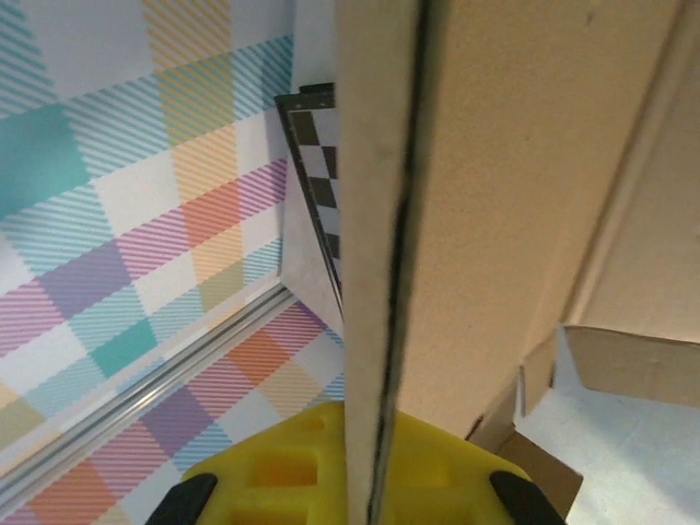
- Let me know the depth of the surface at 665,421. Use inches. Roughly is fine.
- 16 inches
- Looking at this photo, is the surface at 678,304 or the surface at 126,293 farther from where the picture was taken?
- the surface at 126,293
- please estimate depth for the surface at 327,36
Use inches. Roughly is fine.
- 18 inches
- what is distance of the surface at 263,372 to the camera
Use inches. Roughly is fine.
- 31 inches
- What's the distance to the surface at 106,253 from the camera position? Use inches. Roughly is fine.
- 20 inches
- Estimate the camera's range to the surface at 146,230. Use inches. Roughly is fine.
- 20 inches
